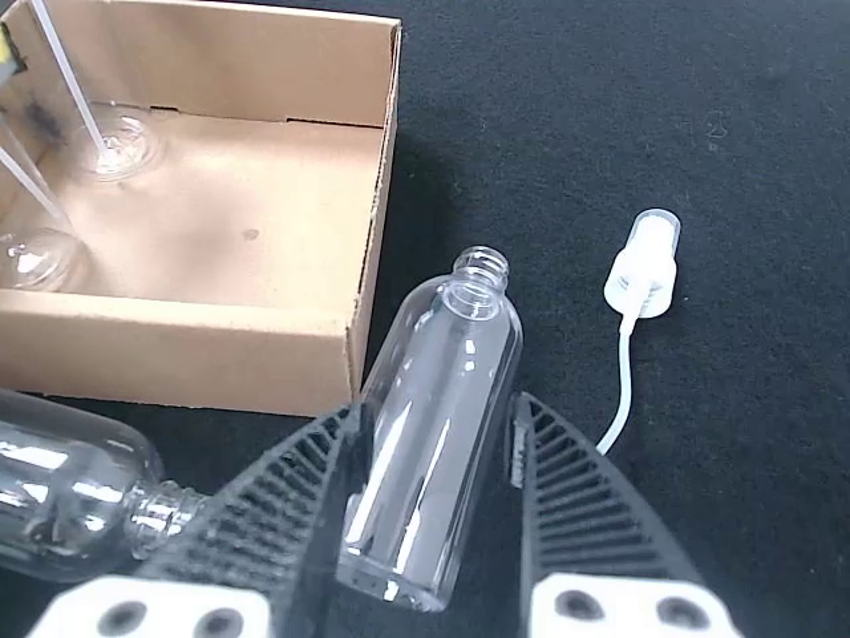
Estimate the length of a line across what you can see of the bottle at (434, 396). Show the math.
Actual span ~ 11.0 cm
Endpoints: (377, 596), (478, 247)
Span in pixels = sqrt((478 - 377)**2 + (596 - 247)**2) = 363 px
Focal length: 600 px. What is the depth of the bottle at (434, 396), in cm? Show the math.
Depth = focal length * actual span / span in pixels = 600 * 11.0 / 363 = 18.2 cm
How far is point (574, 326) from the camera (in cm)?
22.3
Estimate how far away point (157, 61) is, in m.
0.25
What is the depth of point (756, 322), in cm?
22.6
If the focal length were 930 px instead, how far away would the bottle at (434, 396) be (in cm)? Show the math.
Depth = focal length * actual span / span in pixels = 930 * 11.0 / 363 = 28.2 cm
